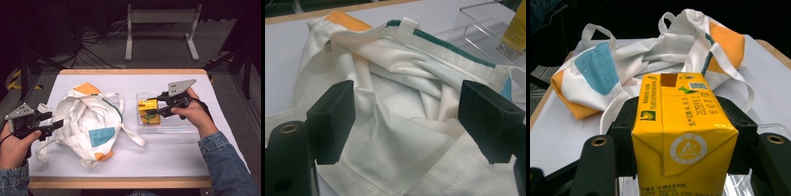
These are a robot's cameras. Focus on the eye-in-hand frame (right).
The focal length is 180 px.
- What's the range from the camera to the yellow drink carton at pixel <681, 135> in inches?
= 2.6
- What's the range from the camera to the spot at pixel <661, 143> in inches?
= 2.6
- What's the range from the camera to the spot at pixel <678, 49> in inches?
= 14.8
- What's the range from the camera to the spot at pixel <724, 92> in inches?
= 13.2
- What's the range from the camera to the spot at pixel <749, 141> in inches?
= 2.7
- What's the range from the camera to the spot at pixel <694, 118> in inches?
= 2.8
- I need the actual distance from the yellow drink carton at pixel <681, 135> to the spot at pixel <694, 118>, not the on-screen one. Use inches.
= 0.4
